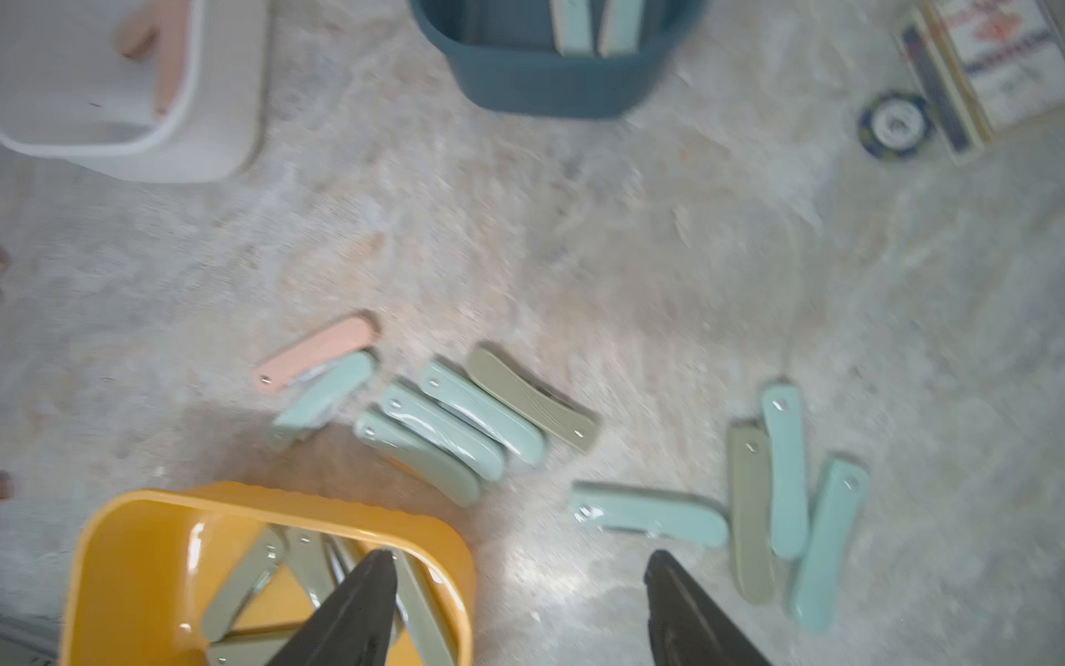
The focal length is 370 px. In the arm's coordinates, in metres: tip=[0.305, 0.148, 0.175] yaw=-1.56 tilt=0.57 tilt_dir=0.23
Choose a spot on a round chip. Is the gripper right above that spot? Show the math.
Round chip: pixel (894, 123)
Where the gripper would land: (552, 452)
Gap right in the image ≈ 0.213 m
Gap up in the image ≈ 0.196 m
Image right, in the arm's axes = (cos(yaw), sin(yaw)) = (cos(-1.56), sin(-1.56)) = (0.011, -1.000)
Image up, in the arm's axes = (-sin(yaw), cos(yaw)) = (1.000, 0.011)
Move = gap right * image right + gap up * image up = 0.213 * (0.011, -1.000) + 0.196 * (1.000, 0.011) = (0.198, -0.211) m
Target = tip + move = (0.305, 0.148) + (0.198, -0.211) = (0.503, -0.063) m
Distance to move = sqrt(0.198^2 + (-0.211)^2) = 0.289 m
Lined up (within 0.02 m)? 0.289 >= 0.02, so no
